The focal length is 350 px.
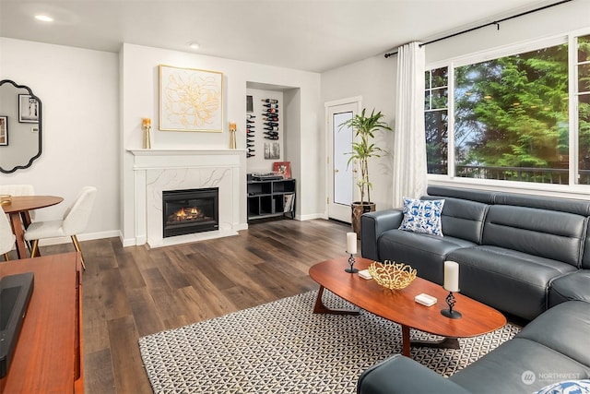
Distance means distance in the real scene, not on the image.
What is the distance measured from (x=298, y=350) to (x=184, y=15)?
138 inches

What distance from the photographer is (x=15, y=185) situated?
4117 millimetres

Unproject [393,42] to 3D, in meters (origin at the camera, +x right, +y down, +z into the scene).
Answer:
(1.32, -2.08, 4.67)

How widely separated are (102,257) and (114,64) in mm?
2820

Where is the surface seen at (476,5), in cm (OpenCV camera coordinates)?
(181, -191, 346)

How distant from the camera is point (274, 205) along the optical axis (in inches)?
261

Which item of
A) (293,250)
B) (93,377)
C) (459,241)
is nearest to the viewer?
(93,377)

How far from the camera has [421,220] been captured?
3676 millimetres

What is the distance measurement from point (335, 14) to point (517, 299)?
3186 millimetres

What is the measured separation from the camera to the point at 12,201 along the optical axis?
11.8 ft

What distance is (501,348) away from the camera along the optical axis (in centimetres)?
156

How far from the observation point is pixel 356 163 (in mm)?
5816

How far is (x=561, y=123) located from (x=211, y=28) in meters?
3.91

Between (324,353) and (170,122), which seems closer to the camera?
(324,353)

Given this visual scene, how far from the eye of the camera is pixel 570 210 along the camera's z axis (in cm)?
292

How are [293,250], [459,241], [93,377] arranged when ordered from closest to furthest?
[93,377] → [459,241] → [293,250]

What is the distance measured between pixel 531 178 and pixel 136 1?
14.6ft

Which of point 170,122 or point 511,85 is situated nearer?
point 511,85

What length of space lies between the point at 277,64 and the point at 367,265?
4.19 meters

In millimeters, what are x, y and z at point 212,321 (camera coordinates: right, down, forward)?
(-634, 956, 2660)

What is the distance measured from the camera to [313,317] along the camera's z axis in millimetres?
2703

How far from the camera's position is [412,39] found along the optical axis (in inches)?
177
